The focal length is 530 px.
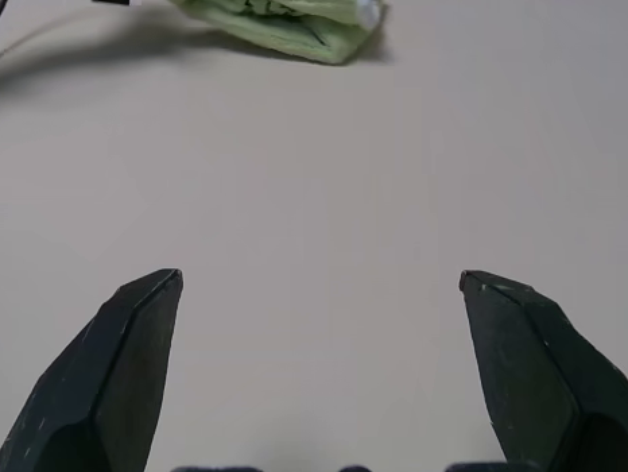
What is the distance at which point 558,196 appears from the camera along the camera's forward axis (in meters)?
0.277

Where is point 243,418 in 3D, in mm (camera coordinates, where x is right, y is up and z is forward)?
(-25, -63, 181)

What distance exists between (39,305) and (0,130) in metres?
0.160

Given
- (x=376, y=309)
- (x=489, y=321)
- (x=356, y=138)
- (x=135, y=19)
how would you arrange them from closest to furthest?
(x=489, y=321)
(x=376, y=309)
(x=356, y=138)
(x=135, y=19)

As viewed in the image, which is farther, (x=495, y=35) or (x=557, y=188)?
(x=495, y=35)

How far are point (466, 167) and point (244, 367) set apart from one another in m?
0.167

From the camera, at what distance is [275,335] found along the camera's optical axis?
20.8 cm

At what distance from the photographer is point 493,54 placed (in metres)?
0.396

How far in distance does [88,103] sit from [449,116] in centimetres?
23.1

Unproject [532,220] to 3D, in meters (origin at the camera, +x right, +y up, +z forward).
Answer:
(0.103, 0.007, 0.262)

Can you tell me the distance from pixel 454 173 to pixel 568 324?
0.198 meters

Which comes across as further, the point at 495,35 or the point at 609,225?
the point at 495,35

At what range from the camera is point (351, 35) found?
0.375m

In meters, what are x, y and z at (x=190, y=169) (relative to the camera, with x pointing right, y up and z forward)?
(-0.067, 0.036, 0.284)

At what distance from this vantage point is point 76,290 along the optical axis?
221mm

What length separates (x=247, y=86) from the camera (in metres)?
0.352

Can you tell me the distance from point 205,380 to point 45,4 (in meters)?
0.440

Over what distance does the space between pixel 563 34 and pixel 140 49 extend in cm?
32.3

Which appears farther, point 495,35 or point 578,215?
point 495,35

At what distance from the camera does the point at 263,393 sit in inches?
7.46

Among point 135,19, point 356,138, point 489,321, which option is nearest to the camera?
point 489,321

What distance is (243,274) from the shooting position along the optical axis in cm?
23.0

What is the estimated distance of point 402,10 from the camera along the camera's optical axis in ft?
1.499
